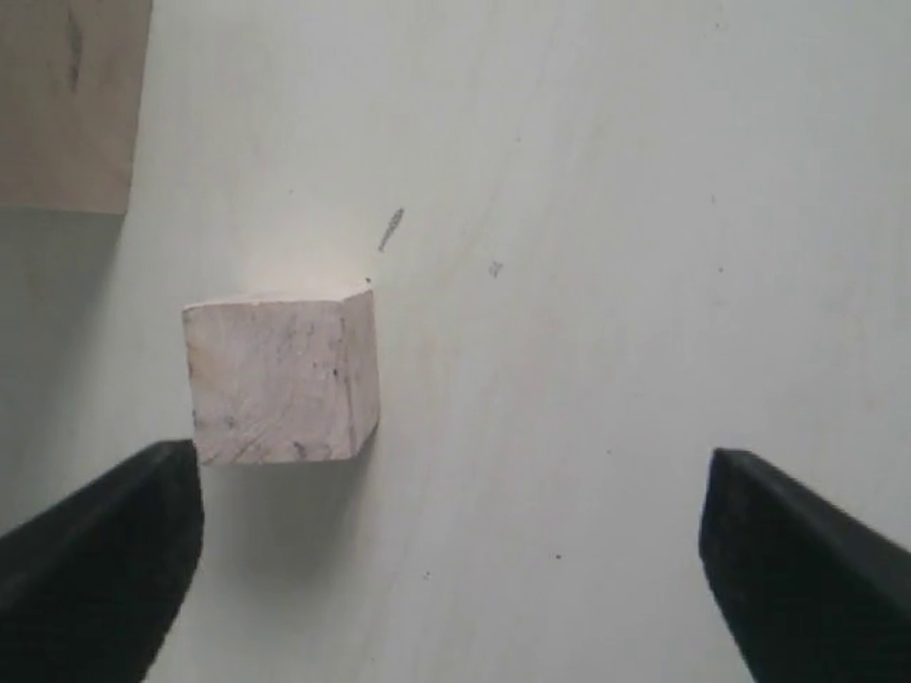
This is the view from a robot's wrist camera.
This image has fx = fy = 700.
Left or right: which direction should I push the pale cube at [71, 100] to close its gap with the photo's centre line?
right
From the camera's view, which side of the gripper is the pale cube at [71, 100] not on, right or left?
right
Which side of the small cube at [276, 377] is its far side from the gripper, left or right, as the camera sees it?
left
